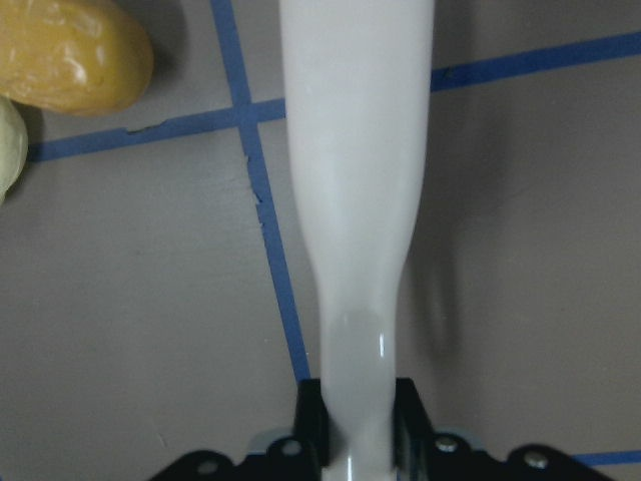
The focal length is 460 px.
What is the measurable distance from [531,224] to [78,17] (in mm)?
225

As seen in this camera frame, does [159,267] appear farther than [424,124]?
Yes

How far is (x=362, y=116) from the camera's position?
13.3 centimetres

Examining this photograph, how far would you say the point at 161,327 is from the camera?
28.3 cm

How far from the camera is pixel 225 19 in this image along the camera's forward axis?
218mm

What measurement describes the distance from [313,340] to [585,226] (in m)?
0.158

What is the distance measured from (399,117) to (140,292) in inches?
8.05

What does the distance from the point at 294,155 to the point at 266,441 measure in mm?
212

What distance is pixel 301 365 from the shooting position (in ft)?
0.931

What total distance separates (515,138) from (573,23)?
0.054 metres

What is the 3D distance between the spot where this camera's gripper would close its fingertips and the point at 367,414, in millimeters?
19

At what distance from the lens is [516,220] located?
0.770 ft

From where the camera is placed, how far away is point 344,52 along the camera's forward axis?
0.428 feet

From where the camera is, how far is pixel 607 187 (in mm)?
225

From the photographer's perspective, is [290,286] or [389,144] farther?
[290,286]

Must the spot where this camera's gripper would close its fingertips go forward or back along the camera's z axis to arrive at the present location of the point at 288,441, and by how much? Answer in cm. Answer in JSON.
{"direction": "back", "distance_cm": 4.6}

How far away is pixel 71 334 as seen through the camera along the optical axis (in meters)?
0.289

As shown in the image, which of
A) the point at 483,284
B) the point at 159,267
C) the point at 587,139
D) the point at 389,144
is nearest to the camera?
the point at 389,144

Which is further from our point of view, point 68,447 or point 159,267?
point 68,447

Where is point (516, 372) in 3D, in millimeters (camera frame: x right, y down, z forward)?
(108, 77, 263)

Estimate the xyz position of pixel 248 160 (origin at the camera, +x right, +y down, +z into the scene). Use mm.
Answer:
(-40, -40, 239)

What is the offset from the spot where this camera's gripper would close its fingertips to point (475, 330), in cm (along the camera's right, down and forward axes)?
(7.2, -0.9, 9.7)

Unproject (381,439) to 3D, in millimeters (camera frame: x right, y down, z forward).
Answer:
(17, 62, 141)

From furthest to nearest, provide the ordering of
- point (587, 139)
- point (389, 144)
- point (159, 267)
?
point (159, 267) > point (587, 139) > point (389, 144)

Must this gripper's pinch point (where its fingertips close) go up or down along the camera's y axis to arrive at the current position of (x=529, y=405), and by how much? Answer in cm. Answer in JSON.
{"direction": "down", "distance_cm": 3.8}

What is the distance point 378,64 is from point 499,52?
11.0cm

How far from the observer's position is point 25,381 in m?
0.304
